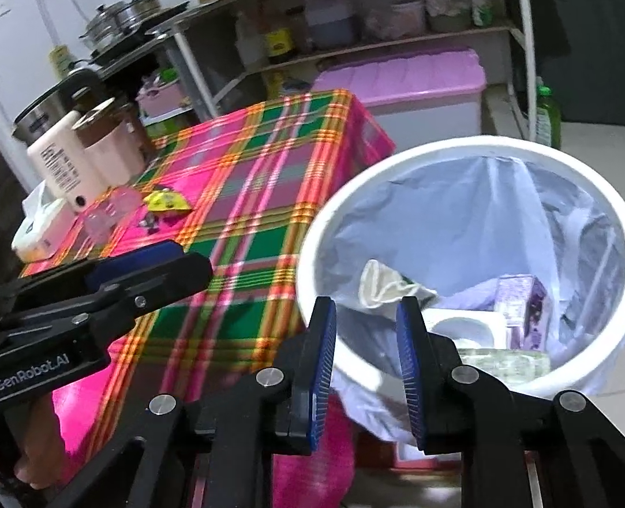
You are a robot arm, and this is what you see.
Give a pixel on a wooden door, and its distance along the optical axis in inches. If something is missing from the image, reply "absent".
absent
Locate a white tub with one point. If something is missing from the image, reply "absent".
column 467, row 329
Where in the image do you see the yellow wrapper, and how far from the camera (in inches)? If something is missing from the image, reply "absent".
column 167, row 202, 14 inches
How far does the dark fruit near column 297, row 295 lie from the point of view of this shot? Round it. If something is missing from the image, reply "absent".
absent
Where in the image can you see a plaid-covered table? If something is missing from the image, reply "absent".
column 262, row 202
